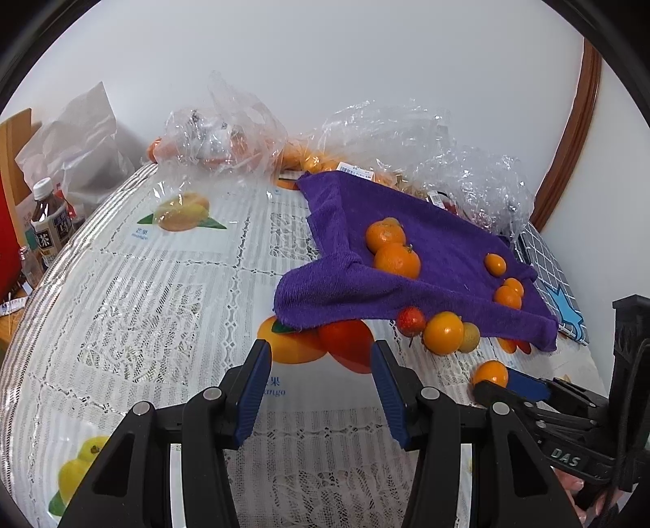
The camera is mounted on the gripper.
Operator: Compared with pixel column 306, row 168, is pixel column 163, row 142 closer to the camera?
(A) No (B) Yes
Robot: B
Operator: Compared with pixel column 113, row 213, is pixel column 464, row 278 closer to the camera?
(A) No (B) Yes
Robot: A
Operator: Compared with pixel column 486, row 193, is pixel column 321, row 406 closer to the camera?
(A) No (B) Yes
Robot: B
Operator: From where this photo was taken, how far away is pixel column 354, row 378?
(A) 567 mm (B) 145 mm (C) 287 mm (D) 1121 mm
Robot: B
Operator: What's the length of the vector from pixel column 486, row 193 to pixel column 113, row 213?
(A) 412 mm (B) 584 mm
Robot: B
